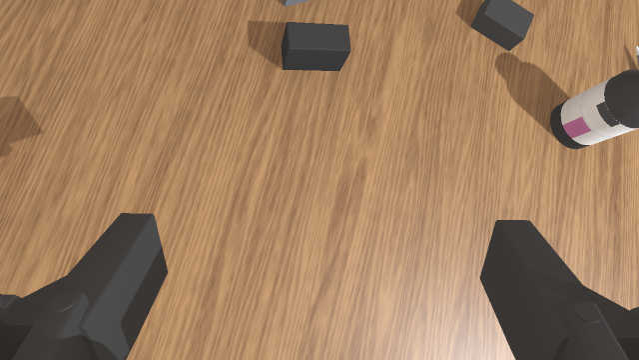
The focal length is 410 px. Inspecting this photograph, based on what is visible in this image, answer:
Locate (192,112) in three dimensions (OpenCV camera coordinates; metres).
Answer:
(-0.109, -0.058, 0.356)

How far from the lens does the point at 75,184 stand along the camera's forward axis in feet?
1.06

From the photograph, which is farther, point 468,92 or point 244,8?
point 468,92

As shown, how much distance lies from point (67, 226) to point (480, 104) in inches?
15.29

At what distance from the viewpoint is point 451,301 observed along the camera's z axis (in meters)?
0.37

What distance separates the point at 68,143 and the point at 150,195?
76 mm

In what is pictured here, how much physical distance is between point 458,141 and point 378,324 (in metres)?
0.19

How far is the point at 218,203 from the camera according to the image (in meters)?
0.34

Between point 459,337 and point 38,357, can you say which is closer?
point 38,357

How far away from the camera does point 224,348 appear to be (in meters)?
0.32

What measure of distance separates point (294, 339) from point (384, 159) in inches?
6.93

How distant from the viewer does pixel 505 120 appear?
0.42 metres

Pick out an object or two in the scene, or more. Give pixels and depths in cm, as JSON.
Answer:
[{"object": "block", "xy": [315, 46], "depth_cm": 35.1}, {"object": "bottle", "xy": [598, 112], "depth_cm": 38.0}]

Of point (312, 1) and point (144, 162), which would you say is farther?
point (312, 1)

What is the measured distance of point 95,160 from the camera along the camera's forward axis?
0.33 metres

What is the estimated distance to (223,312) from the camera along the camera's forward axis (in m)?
0.33

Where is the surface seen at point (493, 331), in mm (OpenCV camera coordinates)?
(156, 136, 372)

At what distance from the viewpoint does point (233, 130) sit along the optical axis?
36.0 cm
